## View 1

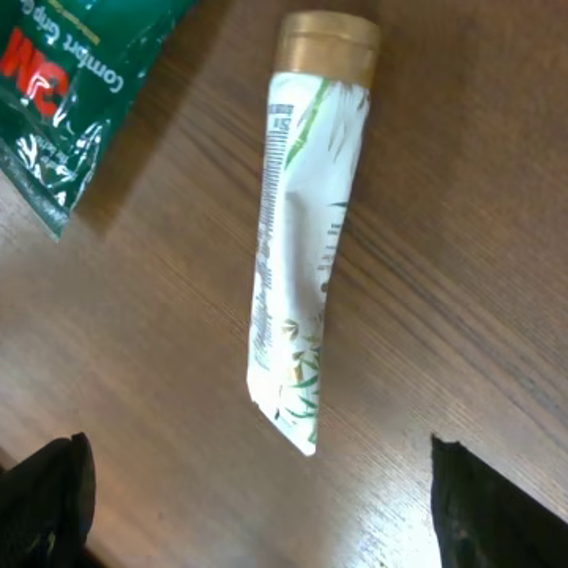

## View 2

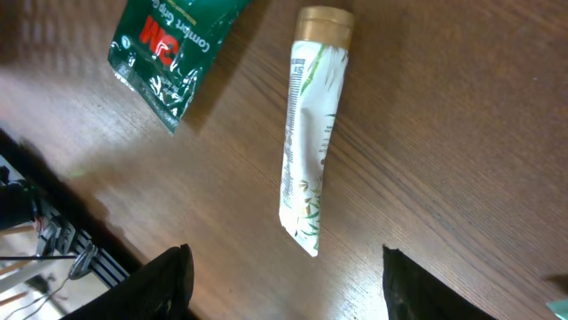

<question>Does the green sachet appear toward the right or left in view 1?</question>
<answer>left</answer>
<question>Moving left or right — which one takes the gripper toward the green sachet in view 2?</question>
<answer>left</answer>
